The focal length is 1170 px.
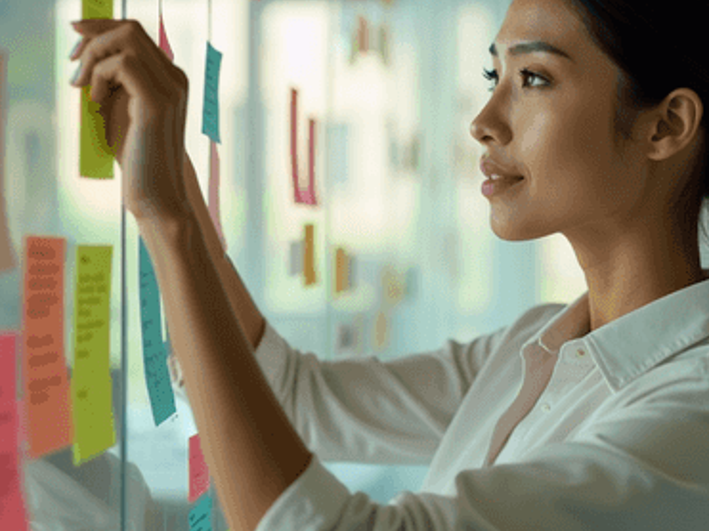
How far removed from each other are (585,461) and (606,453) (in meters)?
0.02

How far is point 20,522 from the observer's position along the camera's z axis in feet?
2.31

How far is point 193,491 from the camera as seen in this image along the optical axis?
1118mm

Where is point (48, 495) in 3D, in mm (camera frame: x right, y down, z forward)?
(-197, 149, 766)

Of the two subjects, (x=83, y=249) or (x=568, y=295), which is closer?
(x=83, y=249)

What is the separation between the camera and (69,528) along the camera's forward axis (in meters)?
0.81

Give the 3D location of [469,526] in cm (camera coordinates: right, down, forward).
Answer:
(8, 17, 76)

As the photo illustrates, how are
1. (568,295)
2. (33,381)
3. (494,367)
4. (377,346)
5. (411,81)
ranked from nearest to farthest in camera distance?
(33,381), (494,367), (377,346), (411,81), (568,295)

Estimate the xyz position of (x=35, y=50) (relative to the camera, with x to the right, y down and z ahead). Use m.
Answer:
(-0.19, -0.13, 0.73)

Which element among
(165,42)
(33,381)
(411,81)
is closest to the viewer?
(33,381)

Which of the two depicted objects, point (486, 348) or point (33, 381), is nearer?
point (33, 381)

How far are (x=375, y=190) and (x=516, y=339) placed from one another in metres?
1.05

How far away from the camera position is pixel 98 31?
31.5 inches

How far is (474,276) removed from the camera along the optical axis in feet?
15.0

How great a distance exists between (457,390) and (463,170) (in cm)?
295

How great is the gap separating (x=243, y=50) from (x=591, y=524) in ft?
2.56

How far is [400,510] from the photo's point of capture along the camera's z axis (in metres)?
0.77

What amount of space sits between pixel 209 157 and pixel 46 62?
486 millimetres

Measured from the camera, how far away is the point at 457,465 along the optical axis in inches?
49.8

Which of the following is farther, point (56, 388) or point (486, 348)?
point (486, 348)

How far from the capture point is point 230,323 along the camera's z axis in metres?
0.79

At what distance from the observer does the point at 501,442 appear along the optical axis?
3.92 feet

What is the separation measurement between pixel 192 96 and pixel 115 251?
0.31 meters
